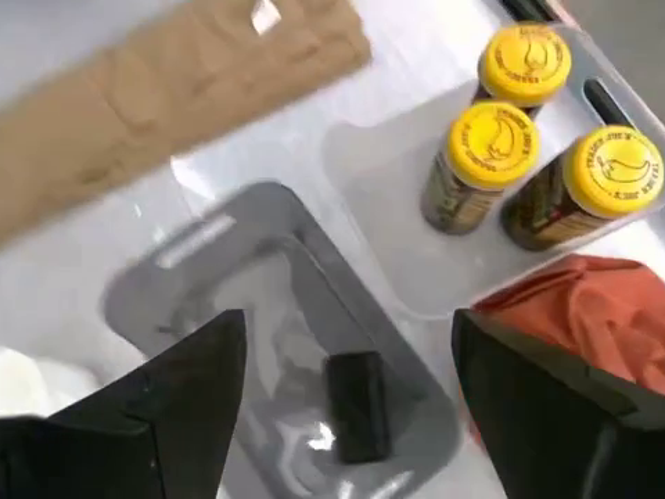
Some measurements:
Should the TCP slide left or right to align with the orange cloth located at 610,319?
Right
Forward distance along the approach axis, fingertips to the orange cloth located at 610,319?
6.2 in
Report the distance the dark tin located at 355,402 lies ahead of the fingertips along the gripper's heading.
4.1 in
Vertical misalignment, gripper frame, to the dark tin located at 355,402: how much and which way?
Down by 4.3 in
